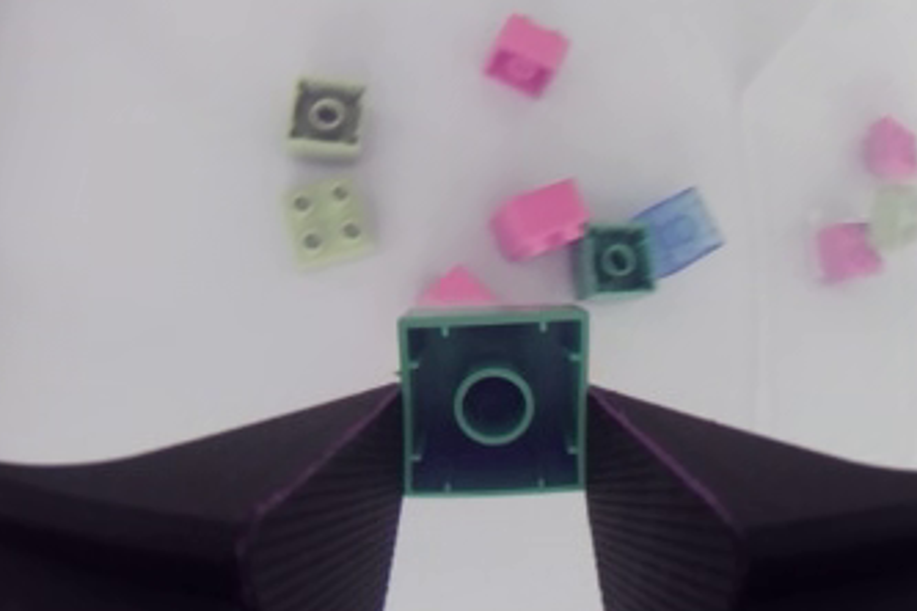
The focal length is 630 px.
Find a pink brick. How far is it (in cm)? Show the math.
Pixel: (524, 59)
Opposite edges: (496, 40), (558, 71)
Size in the image = √((558 − 496)² + (71 − 40)²) = 69 px
Actual size ≈ 3.1 cm
Depth = focal length × actual size / size in the image = 630 × 3.1 / 69 = 28.3 cm
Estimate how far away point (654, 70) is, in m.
0.328
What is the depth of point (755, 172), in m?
0.328
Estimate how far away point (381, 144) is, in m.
0.277
